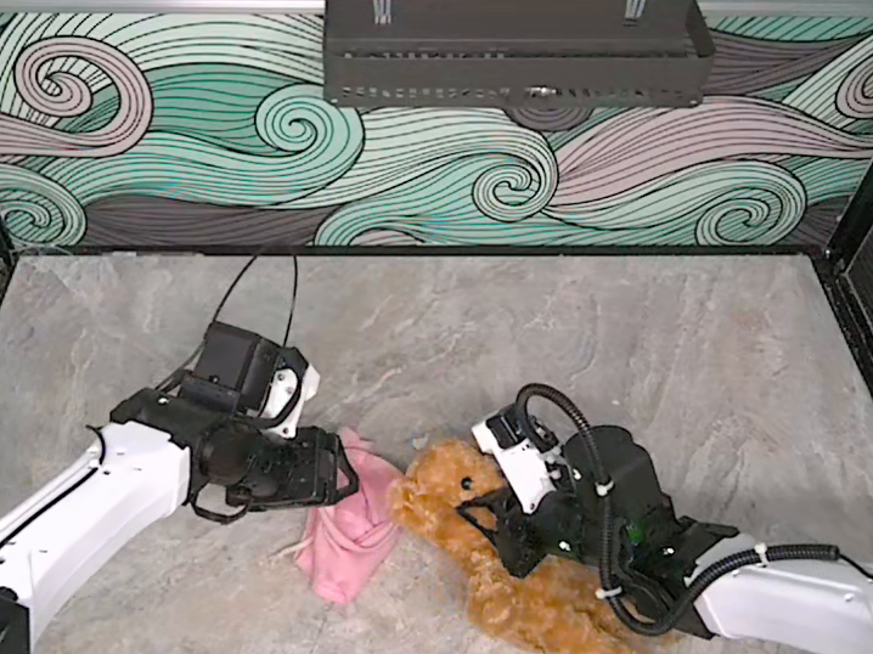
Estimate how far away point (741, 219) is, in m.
1.24
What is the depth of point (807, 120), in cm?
112.1
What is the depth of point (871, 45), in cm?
103.4
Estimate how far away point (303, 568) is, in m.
0.92
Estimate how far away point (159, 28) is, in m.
1.02
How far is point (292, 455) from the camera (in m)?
0.78
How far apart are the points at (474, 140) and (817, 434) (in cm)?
54.4
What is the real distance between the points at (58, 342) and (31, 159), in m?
0.25
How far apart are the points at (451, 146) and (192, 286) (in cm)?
39.5
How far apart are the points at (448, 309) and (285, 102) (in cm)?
33.8
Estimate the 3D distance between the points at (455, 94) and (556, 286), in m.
0.30
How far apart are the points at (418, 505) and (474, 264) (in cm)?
45.8
